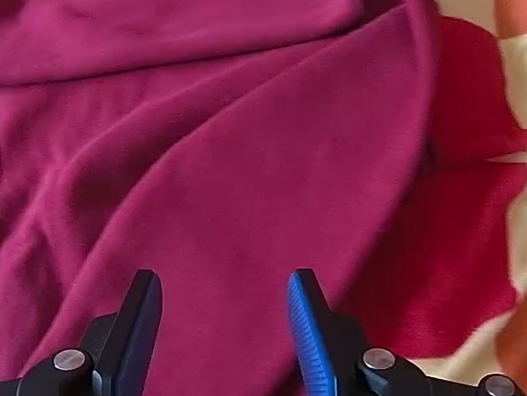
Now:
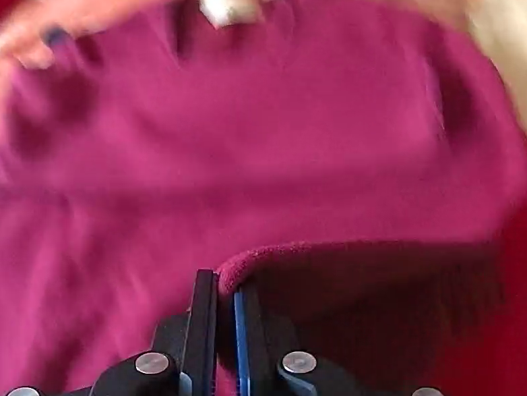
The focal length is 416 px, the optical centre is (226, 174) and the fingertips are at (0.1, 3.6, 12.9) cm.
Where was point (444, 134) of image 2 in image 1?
[362, 5]
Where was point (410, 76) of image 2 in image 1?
out of view
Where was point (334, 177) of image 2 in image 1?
[252, 43]
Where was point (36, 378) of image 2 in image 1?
out of view
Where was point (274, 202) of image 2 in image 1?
[196, 71]
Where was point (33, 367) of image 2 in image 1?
out of view
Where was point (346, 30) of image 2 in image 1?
out of view
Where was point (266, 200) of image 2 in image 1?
[188, 71]
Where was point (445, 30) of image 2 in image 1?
out of view
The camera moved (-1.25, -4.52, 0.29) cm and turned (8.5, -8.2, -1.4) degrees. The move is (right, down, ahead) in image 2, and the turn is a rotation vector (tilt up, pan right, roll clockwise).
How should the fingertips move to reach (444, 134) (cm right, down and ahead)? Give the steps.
Match in image 1: (362, 5)
Lens distortion: too large to triangulate
Depth by eye ≈ 22.5 cm
Right of the camera ≈ 13.1 cm
Down from the camera ≈ -2.4 cm
From the fingertips = (right, down, depth) - fingertips = (13.1, -2.4, 22.5) - (0.1, 3.6, 12.9) = (13.0, -6.0, 9.6) cm
Between the fingers? no
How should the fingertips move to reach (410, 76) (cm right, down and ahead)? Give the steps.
Match in image 1: out of view, so can't triangulate
Depth by eye ≈ 24.8 cm
Right of the camera ≈ 12.1 cm
Down from the camera ≈ -6.4 cm
From the fingertips = (right, down, depth) - fingertips = (12.1, -6.4, 24.8) - (0.1, 3.6, 12.9) = (12.0, -10.0, 11.9) cm
Between the fingers? no
